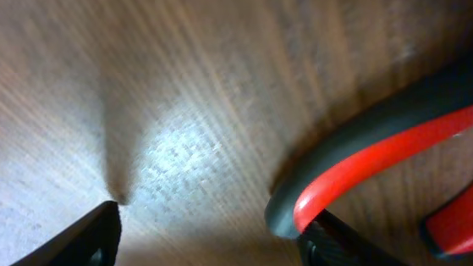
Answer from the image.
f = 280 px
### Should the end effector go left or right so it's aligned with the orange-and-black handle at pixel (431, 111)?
right

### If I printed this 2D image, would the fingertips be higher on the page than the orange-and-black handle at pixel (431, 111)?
no

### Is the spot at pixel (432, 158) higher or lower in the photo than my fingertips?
higher

